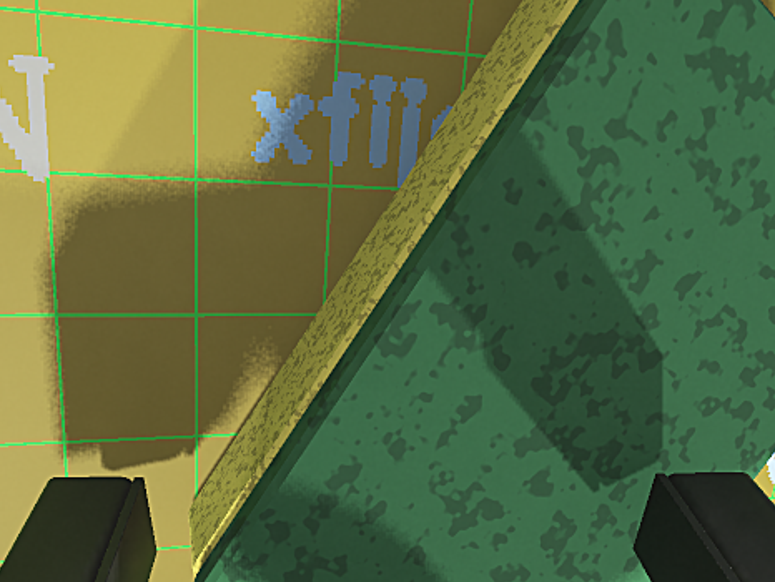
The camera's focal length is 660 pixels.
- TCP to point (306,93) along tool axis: 0.03 metres
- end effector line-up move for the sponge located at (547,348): Right: 0.02 metres and up: 0.02 metres
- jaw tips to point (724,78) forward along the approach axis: 0.02 metres
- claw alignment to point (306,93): Left: 0.01 metres and up: 0.05 metres
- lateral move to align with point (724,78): Right: 0.04 metres
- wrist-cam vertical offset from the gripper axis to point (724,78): Up: 0.05 metres
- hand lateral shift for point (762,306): Right: 0.05 metres
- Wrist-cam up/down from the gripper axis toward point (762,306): Up
